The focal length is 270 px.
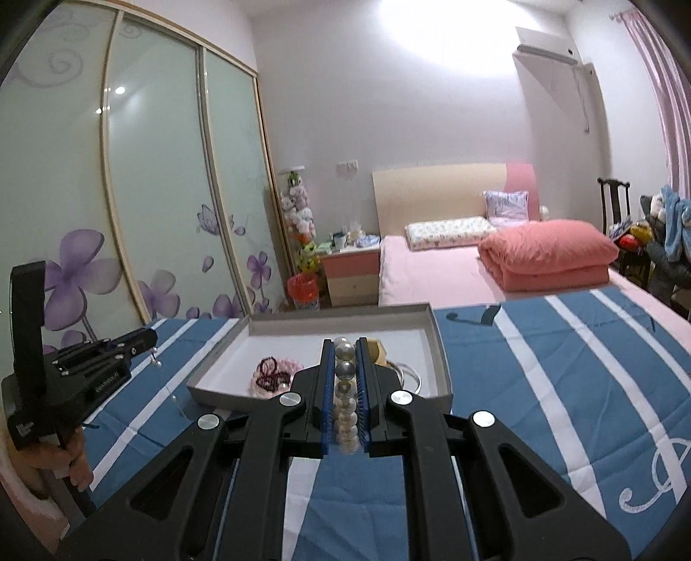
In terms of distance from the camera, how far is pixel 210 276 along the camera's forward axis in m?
1.407

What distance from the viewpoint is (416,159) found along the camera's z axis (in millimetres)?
1982

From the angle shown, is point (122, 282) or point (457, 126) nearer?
point (122, 282)

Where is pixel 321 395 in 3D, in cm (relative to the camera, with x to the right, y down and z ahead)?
(-0.8, 3.7, 8.0)

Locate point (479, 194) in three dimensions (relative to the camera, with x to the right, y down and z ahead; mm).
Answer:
(1102, -704, 1919)

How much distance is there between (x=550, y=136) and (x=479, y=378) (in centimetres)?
263.9

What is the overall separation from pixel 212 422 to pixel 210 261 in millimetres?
1551

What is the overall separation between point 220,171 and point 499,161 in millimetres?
2176

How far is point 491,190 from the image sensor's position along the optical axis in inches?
74.15

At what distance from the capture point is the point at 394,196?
6.799 feet

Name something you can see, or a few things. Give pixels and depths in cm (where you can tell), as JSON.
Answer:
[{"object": "grey tray", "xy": [439, 358]}, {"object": "striped bedspread", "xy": [562, 389], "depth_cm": 21.1}, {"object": "pearl bracelet", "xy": [346, 389]}]

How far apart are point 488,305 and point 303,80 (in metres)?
2.402

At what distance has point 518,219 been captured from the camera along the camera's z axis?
5.818 feet

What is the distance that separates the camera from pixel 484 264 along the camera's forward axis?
1.335 m

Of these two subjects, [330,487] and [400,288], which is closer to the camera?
[330,487]

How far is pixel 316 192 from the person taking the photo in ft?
7.282

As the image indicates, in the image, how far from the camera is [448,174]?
192.9cm
